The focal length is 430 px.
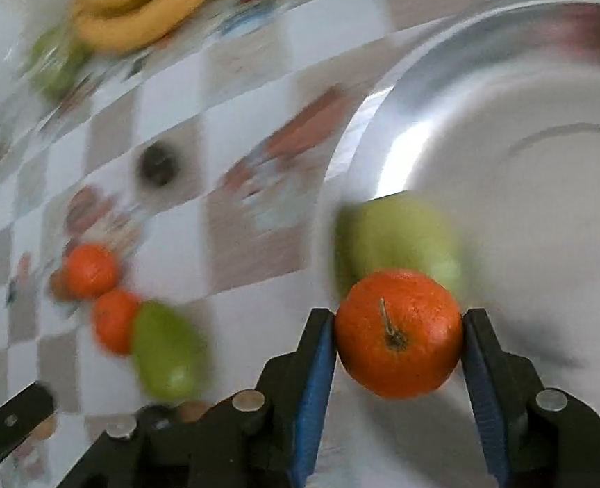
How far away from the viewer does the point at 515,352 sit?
15.6 centimetres

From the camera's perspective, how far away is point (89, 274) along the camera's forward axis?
0.25m

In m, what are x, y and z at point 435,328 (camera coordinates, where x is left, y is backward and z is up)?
(-0.034, -0.105, -0.022)

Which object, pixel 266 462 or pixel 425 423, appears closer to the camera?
pixel 266 462

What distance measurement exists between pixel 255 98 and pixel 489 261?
0.566 feet

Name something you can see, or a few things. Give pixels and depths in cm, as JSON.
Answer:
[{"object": "orange", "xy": [400, 332], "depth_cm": 10.6}]

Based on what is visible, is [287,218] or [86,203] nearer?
[287,218]

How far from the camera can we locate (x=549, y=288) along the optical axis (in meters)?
0.15

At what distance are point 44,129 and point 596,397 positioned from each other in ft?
1.68

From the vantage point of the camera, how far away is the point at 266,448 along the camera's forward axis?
0.249ft

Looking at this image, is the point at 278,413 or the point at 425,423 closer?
the point at 278,413

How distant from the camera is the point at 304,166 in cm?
22.7

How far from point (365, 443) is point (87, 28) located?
1.336ft

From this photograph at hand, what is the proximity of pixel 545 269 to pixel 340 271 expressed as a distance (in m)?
0.09

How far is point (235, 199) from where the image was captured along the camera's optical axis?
0.24m

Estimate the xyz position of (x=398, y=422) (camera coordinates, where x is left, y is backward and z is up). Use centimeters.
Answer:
(-3.8, -16.3, -7.5)

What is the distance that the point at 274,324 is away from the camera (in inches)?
8.30

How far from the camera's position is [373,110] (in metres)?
0.18
